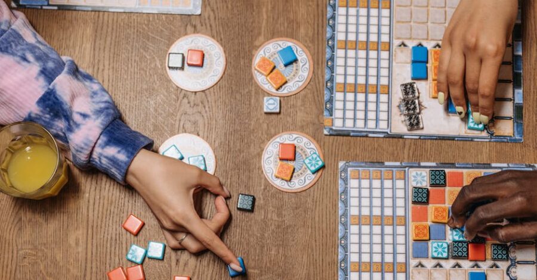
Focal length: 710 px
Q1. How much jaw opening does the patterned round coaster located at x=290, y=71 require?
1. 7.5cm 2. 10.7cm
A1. 1. 7.5cm

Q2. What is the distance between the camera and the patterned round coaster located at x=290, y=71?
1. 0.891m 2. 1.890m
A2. 1. 0.891m

